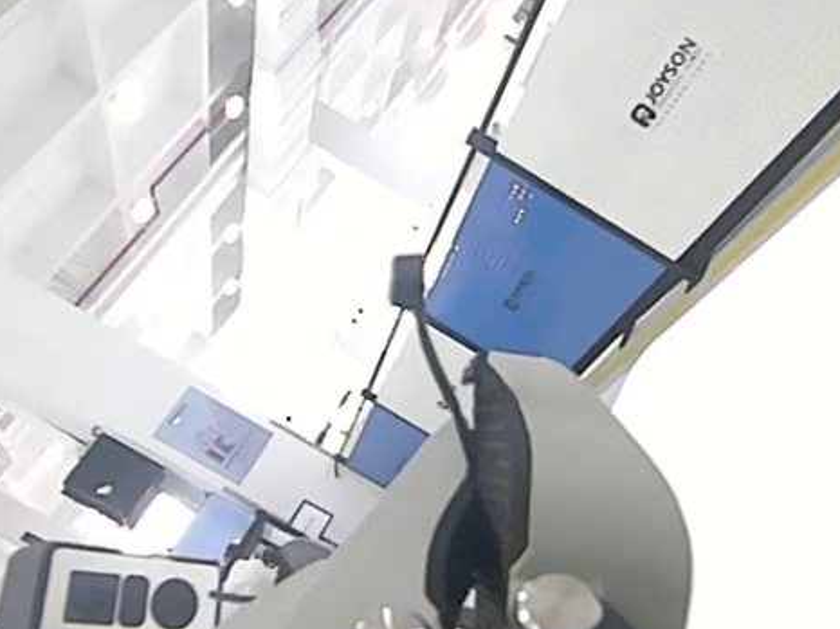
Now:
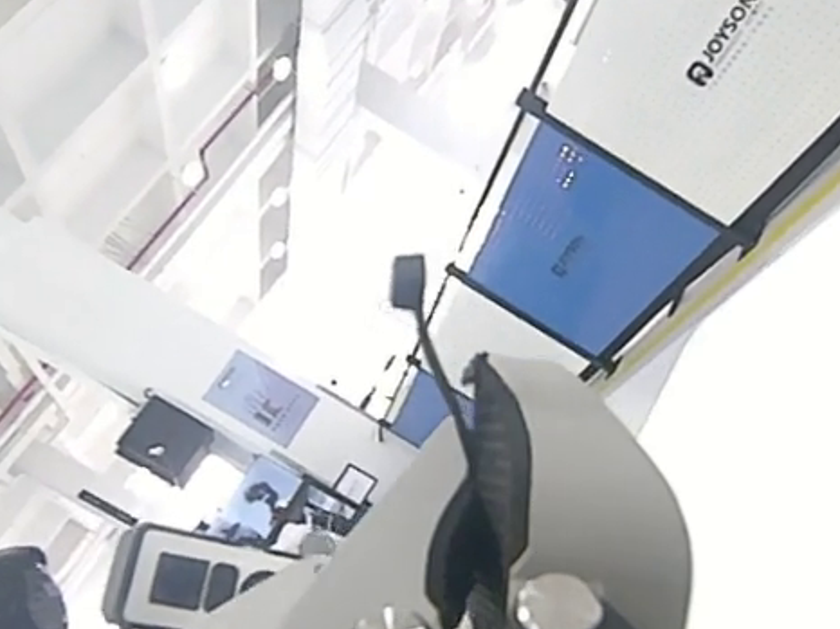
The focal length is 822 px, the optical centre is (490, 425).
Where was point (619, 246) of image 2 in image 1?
[570, 280]
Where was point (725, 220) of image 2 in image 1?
[671, 255]
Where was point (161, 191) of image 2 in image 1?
[110, 228]
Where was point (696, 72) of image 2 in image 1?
[640, 114]
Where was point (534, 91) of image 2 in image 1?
[484, 130]
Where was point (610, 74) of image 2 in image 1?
[557, 115]
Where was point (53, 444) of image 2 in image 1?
out of view
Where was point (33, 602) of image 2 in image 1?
out of view
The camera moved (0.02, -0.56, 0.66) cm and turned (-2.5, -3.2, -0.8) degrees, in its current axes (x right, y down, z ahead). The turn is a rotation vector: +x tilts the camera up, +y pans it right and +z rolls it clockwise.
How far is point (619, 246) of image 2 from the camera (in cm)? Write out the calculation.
Match in image 1: (570, 280)
Lens distortion: small
With the camera's turn undone = (570, 280) rotated by (2.5, 3.2, 0.8) degrees = (620, 243)
Parallax in y = 243 - 246 = -3 px, too small to triangulate
Depth ≈ 348.2 cm
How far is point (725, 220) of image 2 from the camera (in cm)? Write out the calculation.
Match in image 1: (671, 255)
Lens distortion: small
With the camera's turn undone = (671, 255) rotated by (2.5, 3.2, 0.8) degrees = (725, 217)
Parallax in y = 217 - 220 = -3 px, too small to triangulate
Depth ≈ 309.9 cm
